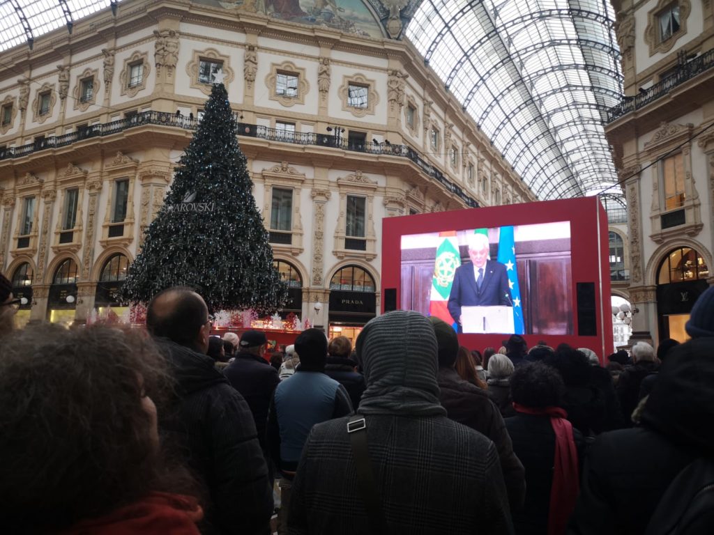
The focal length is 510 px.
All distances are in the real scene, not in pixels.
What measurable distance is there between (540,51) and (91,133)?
30.3 m

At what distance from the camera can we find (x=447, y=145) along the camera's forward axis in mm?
33281

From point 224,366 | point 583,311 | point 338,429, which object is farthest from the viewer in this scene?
point 583,311

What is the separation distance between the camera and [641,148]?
20.7 m

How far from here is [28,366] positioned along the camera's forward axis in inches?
41.5

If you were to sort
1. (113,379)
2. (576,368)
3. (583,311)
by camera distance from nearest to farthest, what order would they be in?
(113,379) < (576,368) < (583,311)

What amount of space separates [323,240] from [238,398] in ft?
75.4

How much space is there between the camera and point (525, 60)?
3719 centimetres

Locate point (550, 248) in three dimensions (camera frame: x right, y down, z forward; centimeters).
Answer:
(517, -51, 1373)

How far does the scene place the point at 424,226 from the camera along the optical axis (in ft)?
52.6

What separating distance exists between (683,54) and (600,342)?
13.0 metres

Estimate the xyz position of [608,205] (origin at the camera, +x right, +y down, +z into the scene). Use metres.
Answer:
(33.12, -8.22, 67.62)

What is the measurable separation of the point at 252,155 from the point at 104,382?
82.6 ft

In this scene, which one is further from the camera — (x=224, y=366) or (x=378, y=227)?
(x=378, y=227)

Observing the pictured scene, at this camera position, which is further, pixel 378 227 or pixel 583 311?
pixel 378 227

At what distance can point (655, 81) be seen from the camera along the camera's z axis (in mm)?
20438

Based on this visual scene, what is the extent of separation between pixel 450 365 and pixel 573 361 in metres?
1.22

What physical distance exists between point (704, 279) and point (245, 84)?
2154 cm

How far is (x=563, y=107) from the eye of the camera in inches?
1770

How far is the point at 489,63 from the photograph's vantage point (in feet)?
116

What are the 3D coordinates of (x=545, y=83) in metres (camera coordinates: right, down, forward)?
(15.13, -14.80, 41.19)

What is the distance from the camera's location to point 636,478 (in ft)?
5.01

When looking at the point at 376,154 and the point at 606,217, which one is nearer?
the point at 606,217
